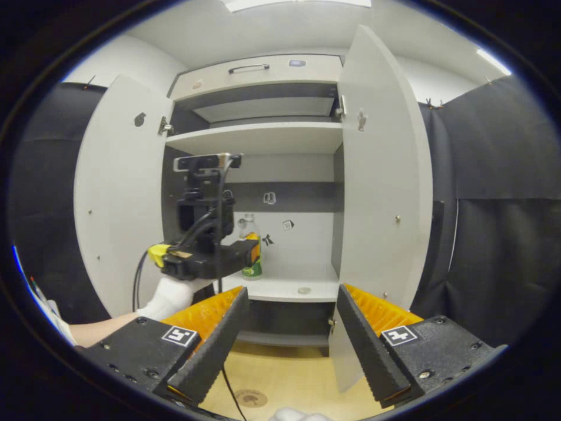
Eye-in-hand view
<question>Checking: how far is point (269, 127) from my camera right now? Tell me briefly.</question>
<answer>Looks like 38.5 cm.</answer>
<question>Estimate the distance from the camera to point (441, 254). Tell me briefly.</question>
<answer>Around 77.3 cm.</answer>
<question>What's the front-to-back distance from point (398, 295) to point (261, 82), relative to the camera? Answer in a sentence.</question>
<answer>I'd say 24.8 cm.</answer>
